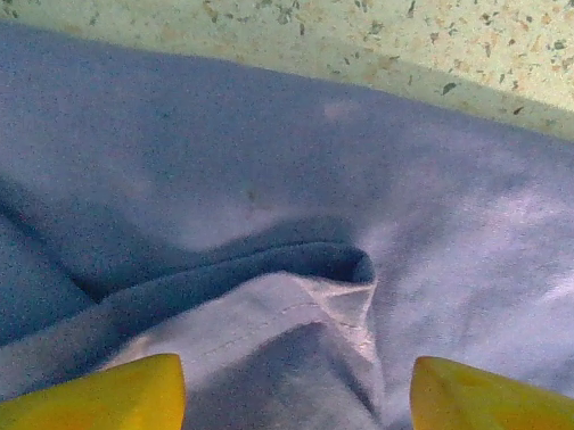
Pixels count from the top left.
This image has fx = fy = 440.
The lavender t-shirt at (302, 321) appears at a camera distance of 0.116 m.
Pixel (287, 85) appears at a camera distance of 0.110 m.
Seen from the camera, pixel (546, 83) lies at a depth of 0.135 m.
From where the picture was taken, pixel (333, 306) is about 0.119 m away.
